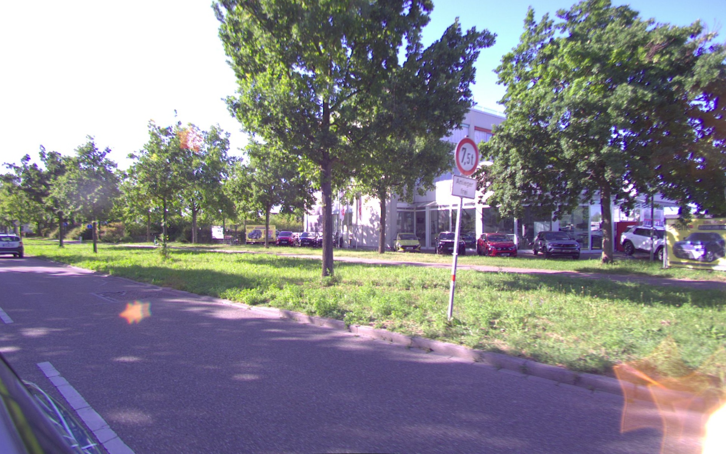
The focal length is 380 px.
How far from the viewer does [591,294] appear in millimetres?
8602

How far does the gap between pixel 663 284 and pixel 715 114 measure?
26.3 feet

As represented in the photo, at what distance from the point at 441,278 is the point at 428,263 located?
655 cm

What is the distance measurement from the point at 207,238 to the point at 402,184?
1326 inches

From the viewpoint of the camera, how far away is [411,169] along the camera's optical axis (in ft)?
37.6

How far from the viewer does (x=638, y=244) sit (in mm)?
21298

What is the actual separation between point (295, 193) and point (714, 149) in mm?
23942

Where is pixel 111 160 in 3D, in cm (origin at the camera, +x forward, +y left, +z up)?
(2784, 1813, 469)

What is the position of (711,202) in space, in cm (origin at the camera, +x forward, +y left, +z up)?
(1254, -1178, 76)

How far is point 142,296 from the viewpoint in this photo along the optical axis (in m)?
9.74

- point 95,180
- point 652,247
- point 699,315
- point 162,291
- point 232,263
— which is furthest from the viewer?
point 95,180

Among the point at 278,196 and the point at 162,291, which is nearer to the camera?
the point at 162,291

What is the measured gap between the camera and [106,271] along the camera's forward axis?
51.1 feet

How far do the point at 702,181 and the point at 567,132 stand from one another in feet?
15.1

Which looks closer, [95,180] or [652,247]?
[652,247]

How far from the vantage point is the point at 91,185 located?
83.5 feet

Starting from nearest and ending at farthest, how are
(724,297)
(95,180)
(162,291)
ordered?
(724,297) < (162,291) < (95,180)

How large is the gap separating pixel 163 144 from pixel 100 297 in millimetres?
11922

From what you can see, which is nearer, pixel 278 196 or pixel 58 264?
pixel 58 264

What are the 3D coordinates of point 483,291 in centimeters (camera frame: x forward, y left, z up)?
(973, -324, -164)

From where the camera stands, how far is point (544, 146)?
13.7 metres

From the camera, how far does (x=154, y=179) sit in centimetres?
1692

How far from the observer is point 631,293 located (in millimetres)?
8749
